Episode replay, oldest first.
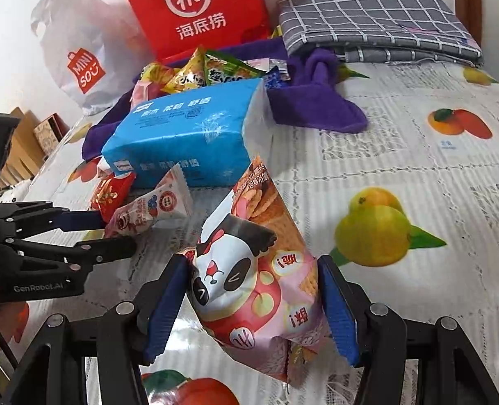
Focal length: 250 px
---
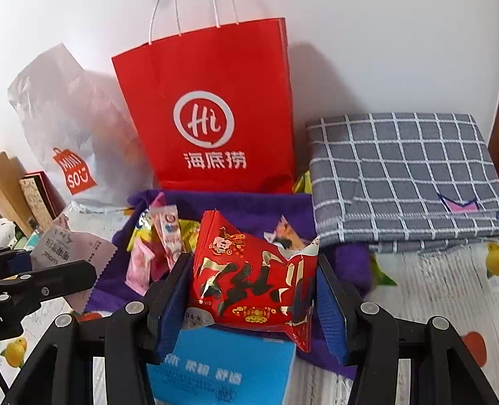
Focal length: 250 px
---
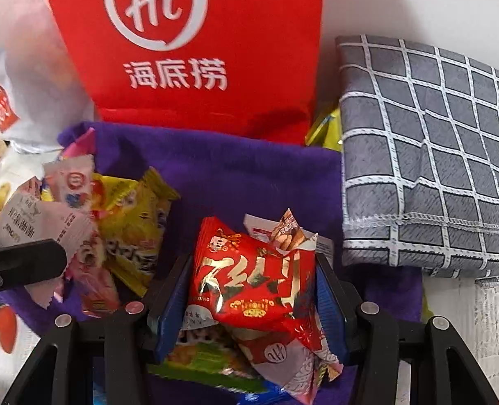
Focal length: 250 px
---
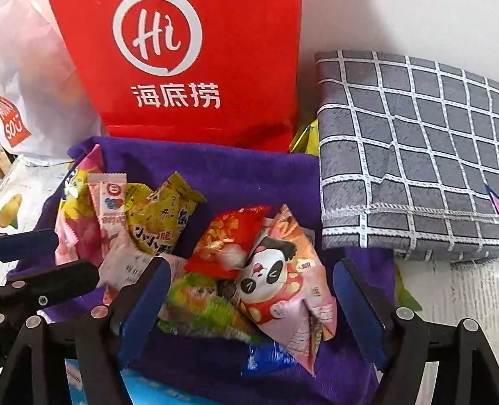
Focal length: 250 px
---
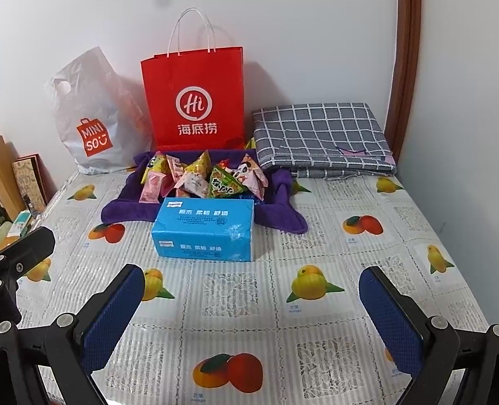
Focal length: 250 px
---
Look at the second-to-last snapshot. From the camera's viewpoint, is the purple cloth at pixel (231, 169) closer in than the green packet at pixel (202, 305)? No
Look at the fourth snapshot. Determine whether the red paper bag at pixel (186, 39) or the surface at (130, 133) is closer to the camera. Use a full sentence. Looking at the red paper bag at pixel (186, 39) and the surface at (130, 133), the camera sits closer to the red paper bag at pixel (186, 39).
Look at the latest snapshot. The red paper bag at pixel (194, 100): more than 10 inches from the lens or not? Yes
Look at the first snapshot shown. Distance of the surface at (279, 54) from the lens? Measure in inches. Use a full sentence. The surface at (279, 54) lies at roughly 13.5 inches from the camera.
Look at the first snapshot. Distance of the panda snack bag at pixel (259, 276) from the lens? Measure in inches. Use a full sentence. The panda snack bag at pixel (259, 276) lies at roughly 3.7 inches from the camera.
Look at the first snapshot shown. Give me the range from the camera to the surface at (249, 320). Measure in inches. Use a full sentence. Seen from the camera, the surface at (249, 320) lies at a depth of 3.4 inches.
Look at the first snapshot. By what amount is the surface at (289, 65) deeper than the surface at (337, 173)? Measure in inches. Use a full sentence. The distance from the camera to the surface at (289, 65) minus the distance to the surface at (337, 173) comes out to 5.3 inches.
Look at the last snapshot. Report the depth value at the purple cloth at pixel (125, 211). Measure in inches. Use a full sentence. Measured from the camera, the purple cloth at pixel (125, 211) is 17.4 inches away.
